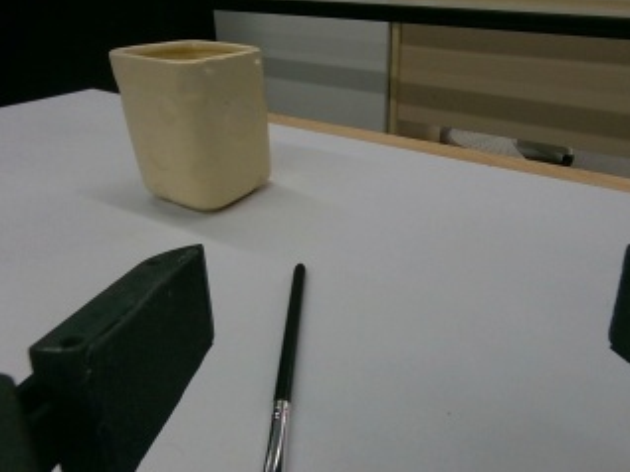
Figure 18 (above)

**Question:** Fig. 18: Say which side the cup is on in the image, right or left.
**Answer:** left

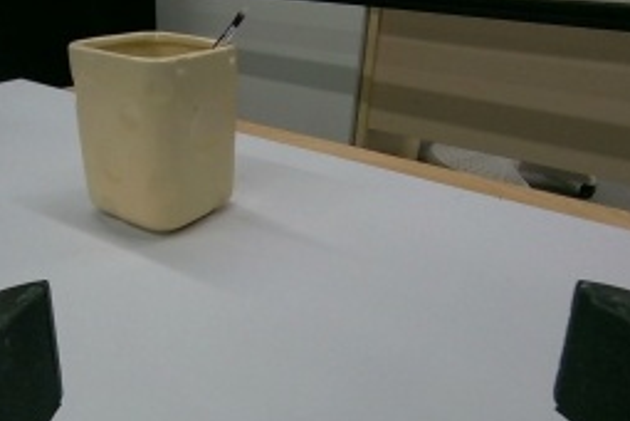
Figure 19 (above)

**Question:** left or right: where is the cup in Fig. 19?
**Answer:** left

